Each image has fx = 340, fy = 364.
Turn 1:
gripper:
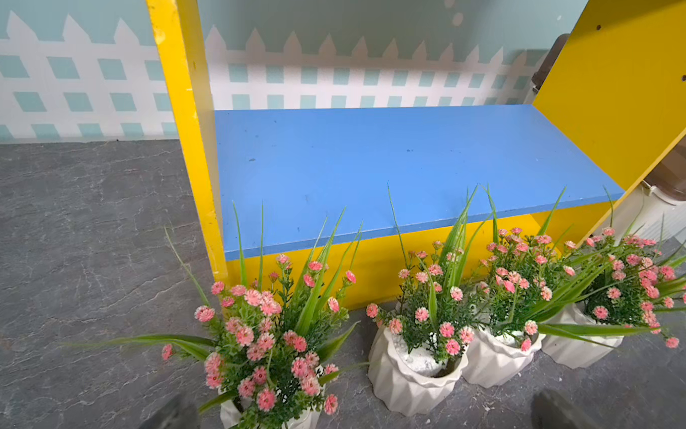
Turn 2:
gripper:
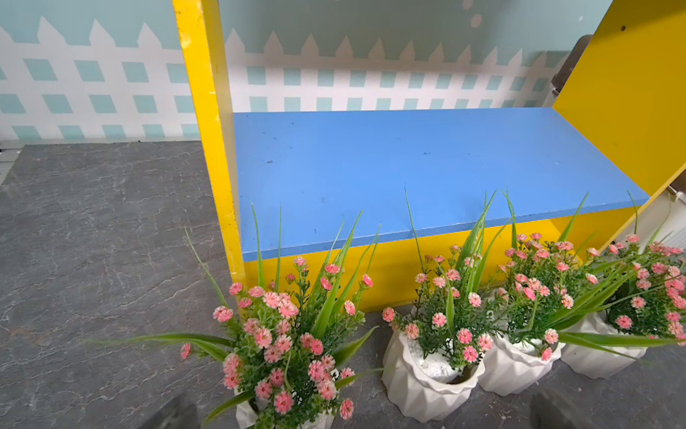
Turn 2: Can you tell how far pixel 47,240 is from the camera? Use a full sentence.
Along the camera's viewing axis, pixel 47,240 is 43.4 cm out.

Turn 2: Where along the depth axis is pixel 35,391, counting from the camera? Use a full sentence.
From the lens, pixel 35,391 is about 32.7 cm away.

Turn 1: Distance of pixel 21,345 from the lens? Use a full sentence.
Relative to the camera, pixel 21,345 sits at a depth of 34.8 cm.

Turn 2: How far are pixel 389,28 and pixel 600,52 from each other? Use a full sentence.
The direct distance between pixel 389,28 and pixel 600,52 works out to 32.1 cm.

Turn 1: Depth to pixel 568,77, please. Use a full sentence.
The distance from the camera to pixel 568,77 is 48.3 cm.

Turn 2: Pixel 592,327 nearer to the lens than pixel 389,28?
Yep

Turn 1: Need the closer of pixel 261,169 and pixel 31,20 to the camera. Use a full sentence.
Comparing pixel 261,169 and pixel 31,20, the smaller distance from the camera belongs to pixel 261,169.

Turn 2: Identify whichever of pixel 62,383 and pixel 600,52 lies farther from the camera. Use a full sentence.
Of the pair pixel 62,383 and pixel 600,52, the one farther out is pixel 600,52.

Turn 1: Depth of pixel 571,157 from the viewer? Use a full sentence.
From where the picture was taken, pixel 571,157 is about 45.5 cm away.

